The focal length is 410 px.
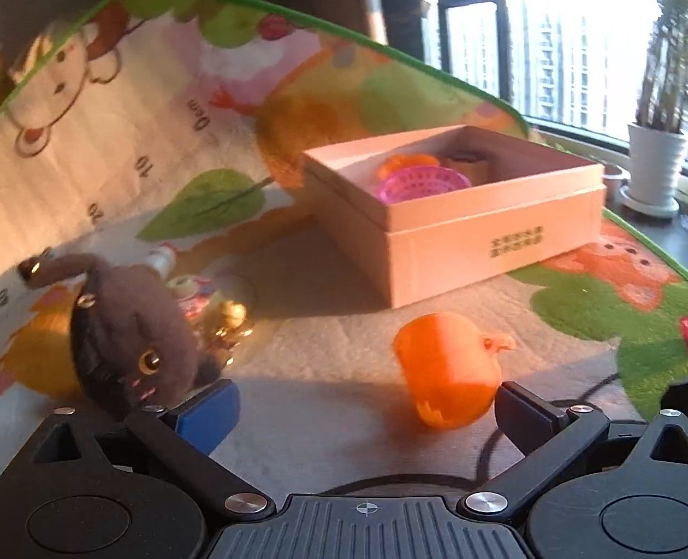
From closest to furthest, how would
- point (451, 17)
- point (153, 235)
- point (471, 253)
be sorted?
point (471, 253), point (153, 235), point (451, 17)

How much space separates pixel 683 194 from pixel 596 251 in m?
1.822

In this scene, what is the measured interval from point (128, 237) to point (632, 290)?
51.0 cm

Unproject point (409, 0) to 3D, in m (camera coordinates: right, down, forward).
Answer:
(0.182, -0.830, 0.999)

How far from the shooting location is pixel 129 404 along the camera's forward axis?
0.167m

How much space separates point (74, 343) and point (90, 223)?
0.428 m

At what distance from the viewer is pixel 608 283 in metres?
0.251

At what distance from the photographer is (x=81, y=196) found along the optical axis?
1.637 ft

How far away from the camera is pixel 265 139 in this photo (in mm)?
501

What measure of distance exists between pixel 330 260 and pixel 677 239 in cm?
176.9

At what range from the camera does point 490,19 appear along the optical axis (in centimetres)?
244.8

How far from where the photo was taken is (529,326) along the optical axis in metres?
0.227

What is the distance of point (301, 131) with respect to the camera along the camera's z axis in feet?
1.636

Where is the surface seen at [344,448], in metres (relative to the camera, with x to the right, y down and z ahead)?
(0.000, 0.075, 0.171)

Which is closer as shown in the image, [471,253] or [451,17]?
[471,253]

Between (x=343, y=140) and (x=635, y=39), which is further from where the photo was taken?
(x=635, y=39)

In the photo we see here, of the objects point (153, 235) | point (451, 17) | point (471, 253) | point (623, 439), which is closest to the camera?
point (623, 439)

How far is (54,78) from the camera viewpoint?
43.5cm

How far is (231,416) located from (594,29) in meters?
2.784

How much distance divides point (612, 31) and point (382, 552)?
2.748 meters

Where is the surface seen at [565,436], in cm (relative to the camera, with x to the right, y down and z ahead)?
(5.0, 3.6, 7.8)

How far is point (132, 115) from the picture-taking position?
48.3 cm

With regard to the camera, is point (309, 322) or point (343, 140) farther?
point (343, 140)
